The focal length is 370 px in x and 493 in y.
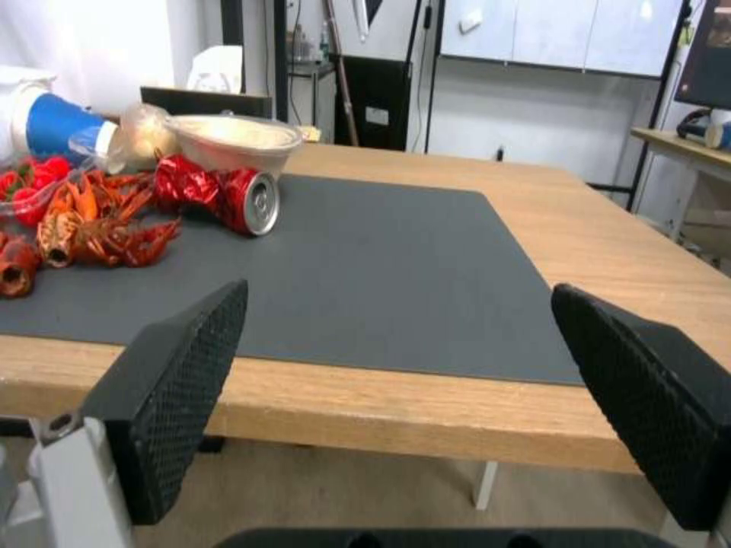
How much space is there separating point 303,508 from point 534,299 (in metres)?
0.903

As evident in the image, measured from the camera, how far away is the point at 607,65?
2.397 meters

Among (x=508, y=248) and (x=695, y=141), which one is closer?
(x=508, y=248)

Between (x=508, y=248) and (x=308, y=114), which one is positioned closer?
(x=508, y=248)

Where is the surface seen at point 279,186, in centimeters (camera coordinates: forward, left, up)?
(55.8, 12.9, 10.5)

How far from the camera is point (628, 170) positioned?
2.851m

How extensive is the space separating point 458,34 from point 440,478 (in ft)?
6.866

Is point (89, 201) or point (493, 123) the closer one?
point (89, 201)

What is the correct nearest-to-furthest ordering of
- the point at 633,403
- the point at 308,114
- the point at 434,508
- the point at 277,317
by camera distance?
the point at 633,403 < the point at 277,317 < the point at 434,508 < the point at 308,114

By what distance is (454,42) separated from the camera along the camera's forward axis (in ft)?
7.859

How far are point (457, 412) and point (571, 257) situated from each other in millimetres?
308

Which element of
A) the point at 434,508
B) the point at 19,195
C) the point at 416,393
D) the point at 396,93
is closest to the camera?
the point at 416,393

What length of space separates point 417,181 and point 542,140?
8.783 ft

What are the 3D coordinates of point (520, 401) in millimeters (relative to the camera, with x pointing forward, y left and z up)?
(246, -104, -62)

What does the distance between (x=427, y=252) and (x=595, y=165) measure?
124.22 inches

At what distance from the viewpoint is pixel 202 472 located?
1.106 m

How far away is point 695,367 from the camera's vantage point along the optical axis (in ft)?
0.257

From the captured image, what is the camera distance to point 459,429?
227mm

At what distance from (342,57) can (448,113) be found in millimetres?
863

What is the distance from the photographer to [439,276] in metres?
0.377

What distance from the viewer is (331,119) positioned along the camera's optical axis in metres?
2.748

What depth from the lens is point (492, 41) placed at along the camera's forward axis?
7.806 feet

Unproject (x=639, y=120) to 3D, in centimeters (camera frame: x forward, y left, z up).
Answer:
(273.4, -205.4, 89.3)
